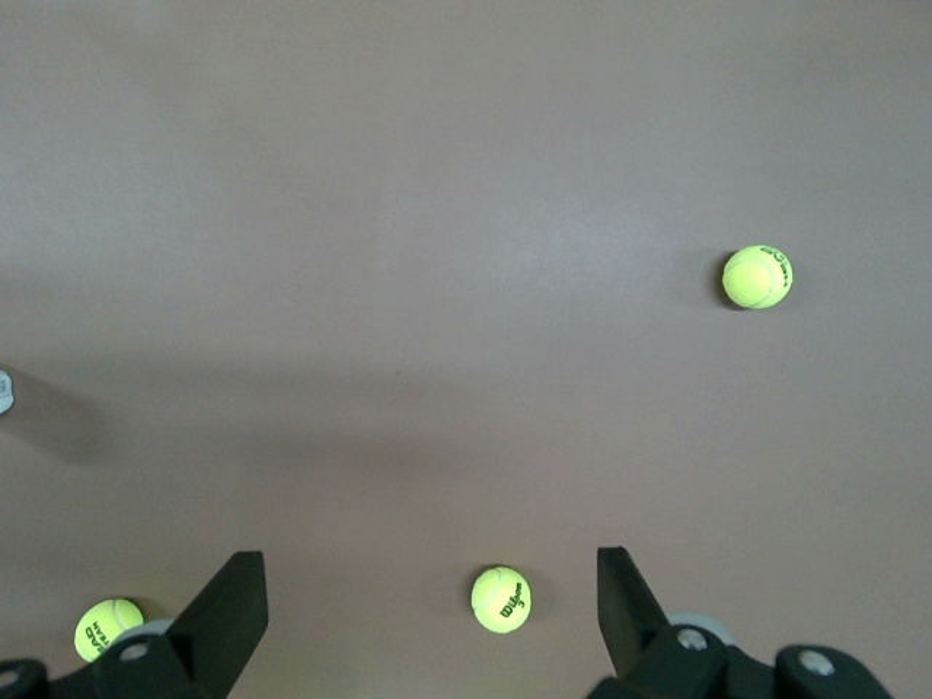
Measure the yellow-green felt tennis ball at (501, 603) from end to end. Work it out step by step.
Physical size ≈ 6.8 cm
Edges: (501, 567), (501, 632)
Size in pixels = 632 − 567 = 65 px
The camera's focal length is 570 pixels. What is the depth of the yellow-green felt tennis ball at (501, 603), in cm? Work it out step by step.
Depth = focal length × physical size ÷ size in pixels = 570 × 6.8 ÷ 65 = 59.6 cm
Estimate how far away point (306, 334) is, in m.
0.646
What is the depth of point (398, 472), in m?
0.659
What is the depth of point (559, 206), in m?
0.622
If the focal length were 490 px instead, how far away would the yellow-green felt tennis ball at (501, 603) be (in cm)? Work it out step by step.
Depth = focal length × physical size ÷ size in pixels = 490 × 6.8 ÷ 65 = 51.3 cm
